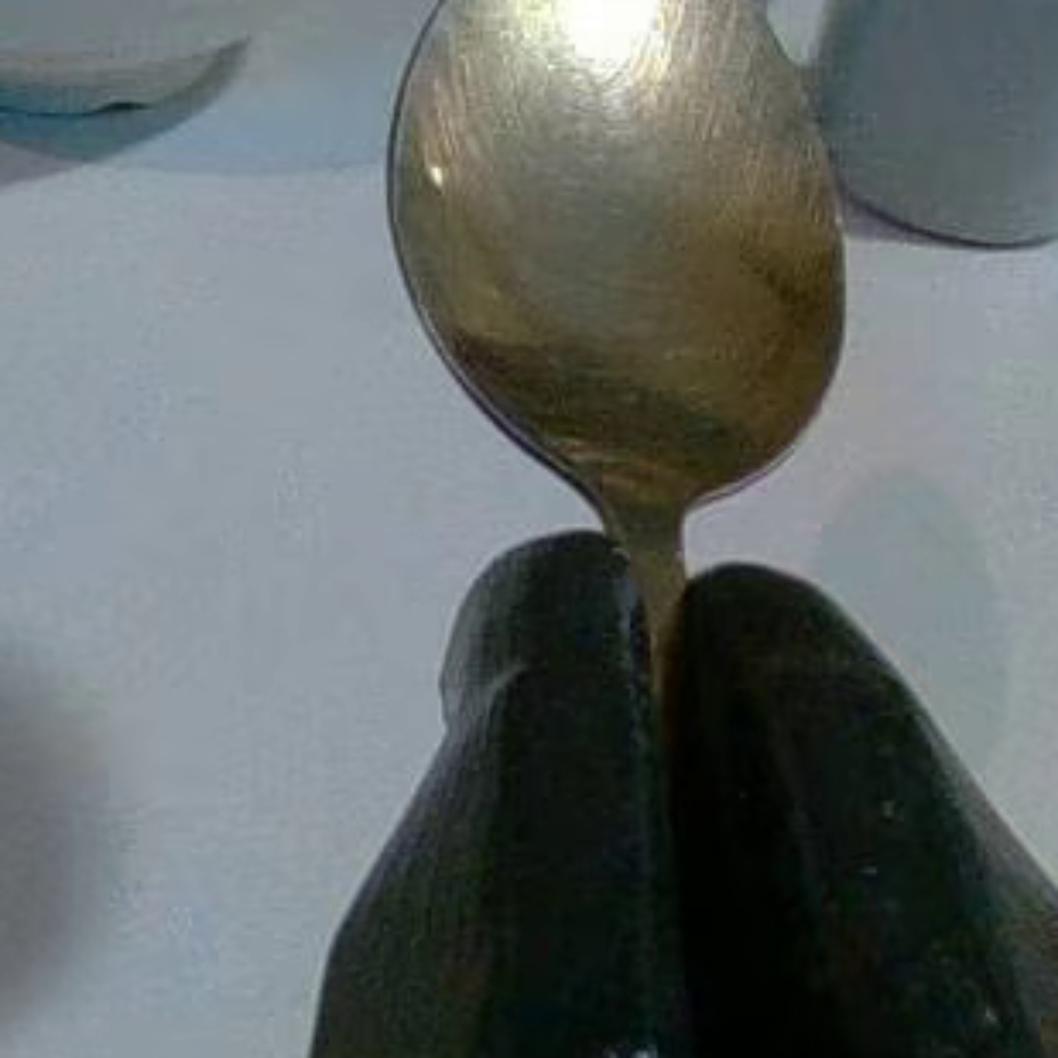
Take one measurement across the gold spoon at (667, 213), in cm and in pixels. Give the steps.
Real span ≈ 4.0 cm
Edge pixels: (460, 378), (806, 103)
Span in the image = √((806 - 460)² + (378 - 103)²) = 442 px
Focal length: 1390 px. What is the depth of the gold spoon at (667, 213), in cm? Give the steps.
Distance from the camera = focal length × real span / span in the image = 1390 × 4.0 / 442 = 12.6 cm
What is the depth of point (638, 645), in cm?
8.2
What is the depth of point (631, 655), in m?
0.079
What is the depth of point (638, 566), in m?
0.102
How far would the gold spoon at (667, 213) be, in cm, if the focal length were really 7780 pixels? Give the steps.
Distance from the camera = focal length × real span / span in the image = 7780 × 4.0 / 442 = 70.4 cm
